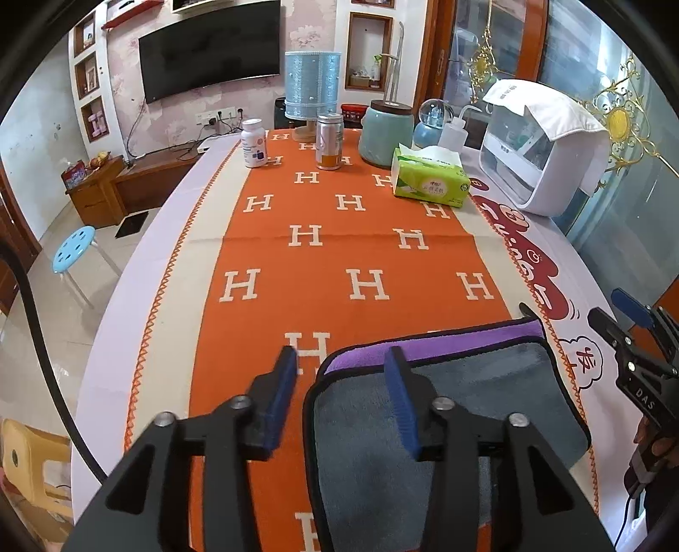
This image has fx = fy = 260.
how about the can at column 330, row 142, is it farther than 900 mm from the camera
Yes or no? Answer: no
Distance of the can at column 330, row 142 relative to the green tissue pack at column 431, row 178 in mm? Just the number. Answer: 204
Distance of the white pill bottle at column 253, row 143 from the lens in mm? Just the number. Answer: 451
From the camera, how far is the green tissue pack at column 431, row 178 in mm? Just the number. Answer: 398
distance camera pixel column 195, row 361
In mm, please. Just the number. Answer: 231
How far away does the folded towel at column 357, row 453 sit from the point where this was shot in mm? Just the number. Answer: 177
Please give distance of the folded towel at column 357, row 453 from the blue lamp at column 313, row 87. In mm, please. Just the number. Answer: 665
